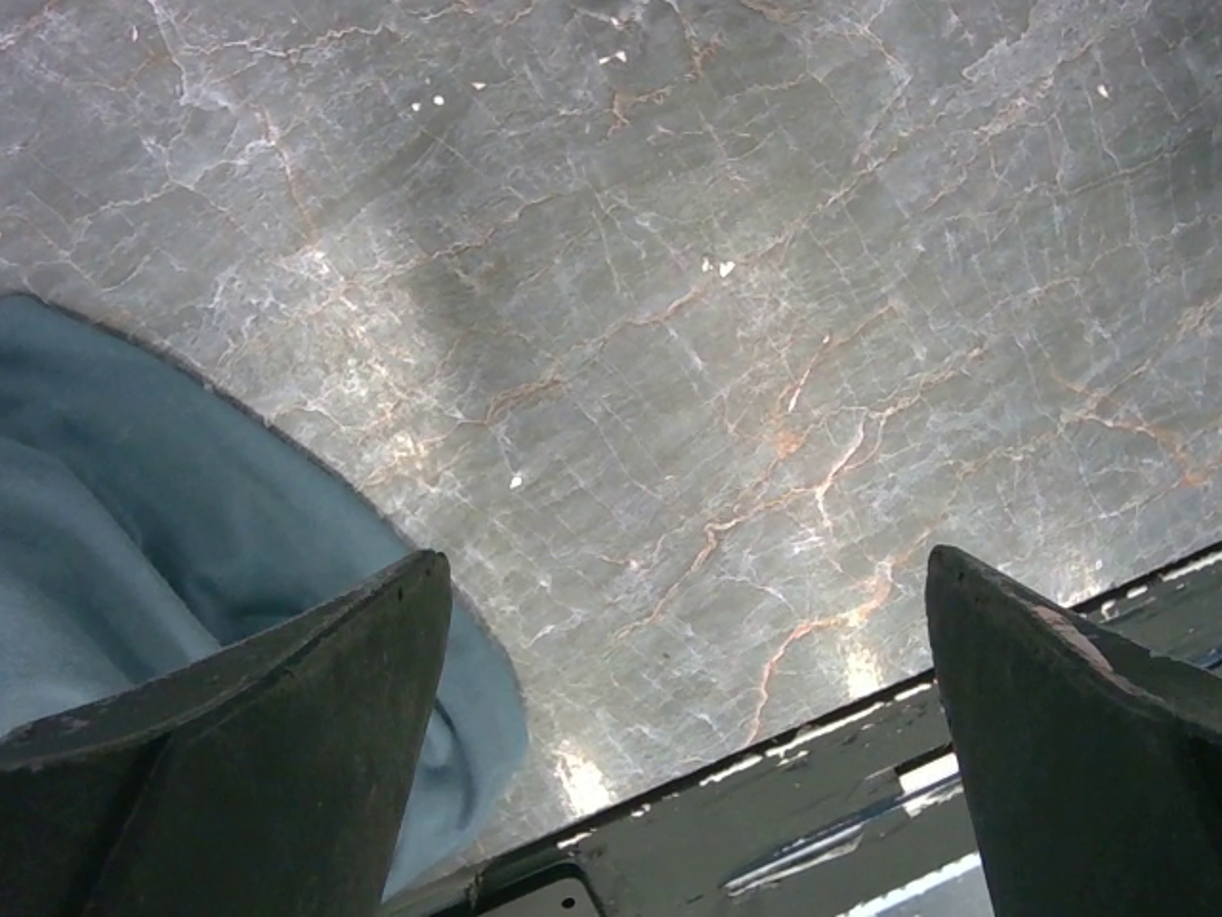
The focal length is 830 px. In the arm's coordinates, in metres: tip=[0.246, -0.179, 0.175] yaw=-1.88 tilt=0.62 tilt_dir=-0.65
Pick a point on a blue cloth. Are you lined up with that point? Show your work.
Blue cloth: pixel (46, 554)
Spot straight below the gripper: (583, 381)
Offset right in the picture ≈ -0.142 m
Offset up in the picture ≈ -0.018 m
Picture right, in the arm's axes = (cos(yaw), sin(yaw)) = (cos(-1.88), sin(-1.88)) = (-0.304, -0.953)
Picture up, in the arm's axes = (-sin(yaw), cos(yaw)) = (0.953, -0.304)
Move = offset right × picture right + offset up × picture up = -0.142 × (-0.304, -0.953) + (-0.018) × (0.953, -0.304) = (0.026, 0.141) m
New position = tip + move = (0.246, -0.179) + (0.026, 0.141) = (0.272, -0.038) m
Length of the move = √(0.026² + 0.141²) = 0.143 m
Lined up (within 0.02 m)? 0.143 ≥ 0.02, so no
